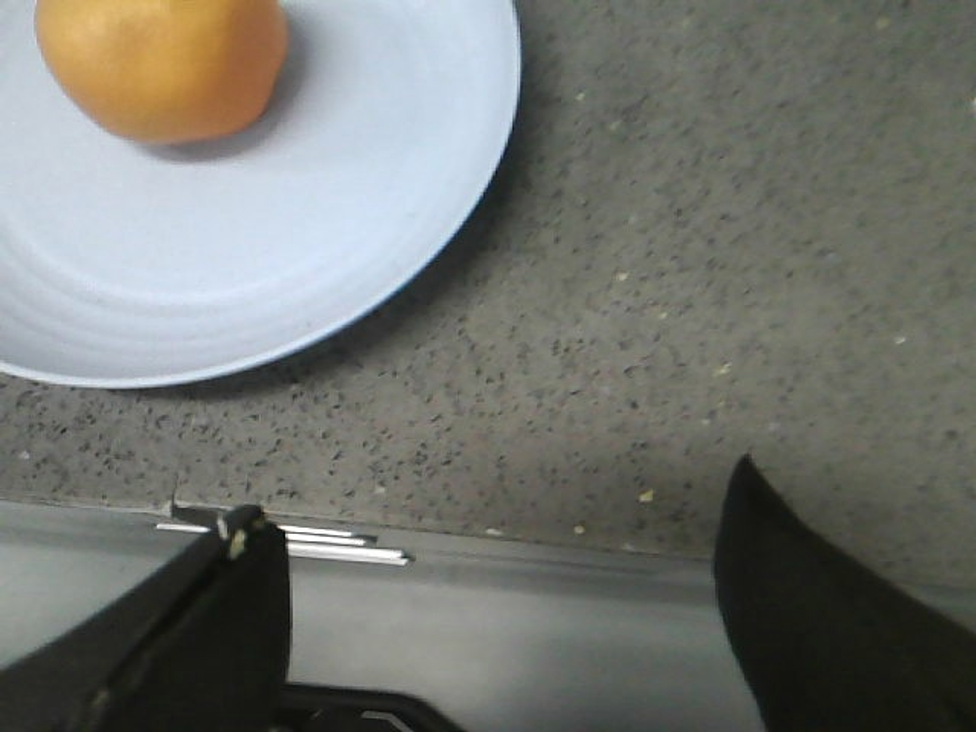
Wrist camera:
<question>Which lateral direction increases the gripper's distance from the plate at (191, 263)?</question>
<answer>right</answer>
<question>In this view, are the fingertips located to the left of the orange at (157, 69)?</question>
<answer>no</answer>
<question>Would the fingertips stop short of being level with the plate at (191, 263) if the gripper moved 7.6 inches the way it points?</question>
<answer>no</answer>
